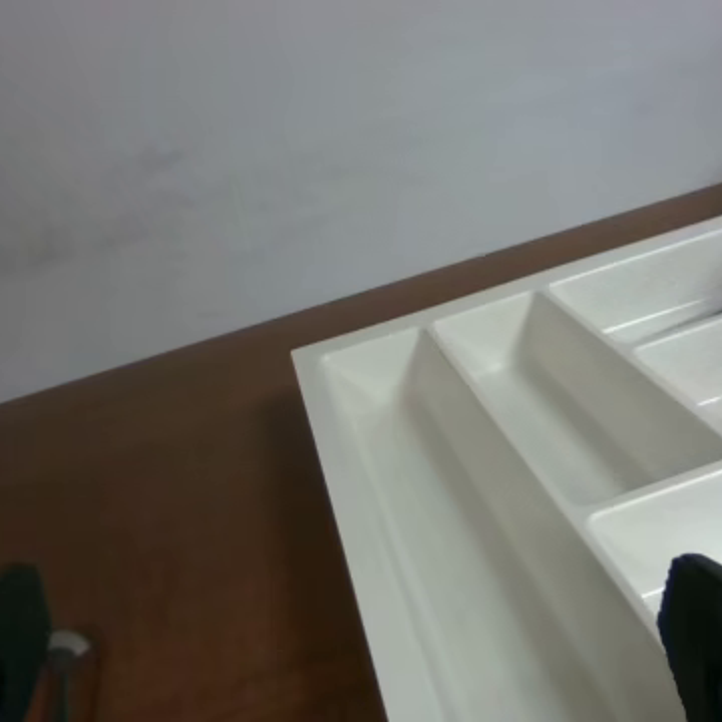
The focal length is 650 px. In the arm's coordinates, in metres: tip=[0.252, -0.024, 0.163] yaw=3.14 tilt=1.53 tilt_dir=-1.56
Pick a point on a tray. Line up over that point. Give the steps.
Tray: at (578, 430)
Going straight down, the gripper lands: below the image
Gap right in the image ≈ 0.094 m
Gap up in the image ≈ 0.249 m
Image right, in the arm's axes = (cos(yaw), sin(yaw)) = (cos(3.14), sin(3.14)) = (-1.000, 0.002)
Image up, in the arm's axes = (-sin(yaw), cos(yaw)) = (-0.002, -1.000)
Move = gap right * image right + gap up * image up = 0.094 * (-1.000, 0.002) + 0.249 * (-0.002, -1.000) = (-0.094, -0.249) m
New position = tip + move = (0.252, -0.024) + (-0.094, -0.249) = (0.158, -0.273) m
Distance to move = sqrt((-0.094)^2 + (-0.249)^2) = 0.266 m
Lined up already (within 0.02 m)? 0.266 >= 0.02, so no
